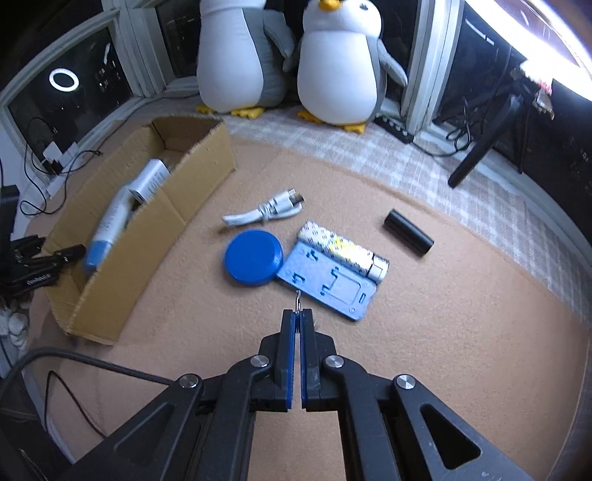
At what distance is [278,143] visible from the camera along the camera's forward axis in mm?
278

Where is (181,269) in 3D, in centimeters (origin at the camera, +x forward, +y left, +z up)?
(19.7, 11.0, -1.2)

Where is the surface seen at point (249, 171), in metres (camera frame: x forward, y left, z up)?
(0.251, 0.056, 0.100)

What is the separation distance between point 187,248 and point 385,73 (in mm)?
322

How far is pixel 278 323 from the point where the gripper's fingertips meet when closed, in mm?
50

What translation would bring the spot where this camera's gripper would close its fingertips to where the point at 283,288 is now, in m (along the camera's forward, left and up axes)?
(0.057, 0.013, 0.011)

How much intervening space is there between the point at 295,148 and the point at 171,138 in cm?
18.7

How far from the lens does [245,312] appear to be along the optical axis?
0.584 feet

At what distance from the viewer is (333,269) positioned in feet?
0.605

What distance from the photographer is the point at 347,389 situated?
60 millimetres

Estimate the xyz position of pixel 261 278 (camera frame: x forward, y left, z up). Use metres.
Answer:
(0.178, 0.028, -0.017)

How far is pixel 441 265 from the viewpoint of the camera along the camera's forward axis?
18.8 centimetres

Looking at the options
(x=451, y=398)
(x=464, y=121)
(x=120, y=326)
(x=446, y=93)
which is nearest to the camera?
(x=451, y=398)

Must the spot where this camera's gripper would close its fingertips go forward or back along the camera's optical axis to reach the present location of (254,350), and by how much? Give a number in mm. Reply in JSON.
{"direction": "forward", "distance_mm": 35}

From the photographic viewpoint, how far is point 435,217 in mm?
212

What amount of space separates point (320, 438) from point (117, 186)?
0.379 m

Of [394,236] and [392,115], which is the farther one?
[392,115]

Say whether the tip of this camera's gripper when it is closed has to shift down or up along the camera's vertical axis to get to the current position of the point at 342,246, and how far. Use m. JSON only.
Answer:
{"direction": "up", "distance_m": 0.045}

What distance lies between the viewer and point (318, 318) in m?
0.173

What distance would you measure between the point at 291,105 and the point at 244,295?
13.00 inches

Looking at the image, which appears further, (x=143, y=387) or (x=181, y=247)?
(x=181, y=247)

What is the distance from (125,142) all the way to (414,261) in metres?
0.389

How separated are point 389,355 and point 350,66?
0.309 meters

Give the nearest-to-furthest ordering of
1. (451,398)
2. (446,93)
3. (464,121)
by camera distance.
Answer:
(451,398), (464,121), (446,93)

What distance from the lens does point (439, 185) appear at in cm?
23.7

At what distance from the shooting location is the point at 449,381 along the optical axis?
139 millimetres

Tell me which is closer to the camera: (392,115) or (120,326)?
(120,326)
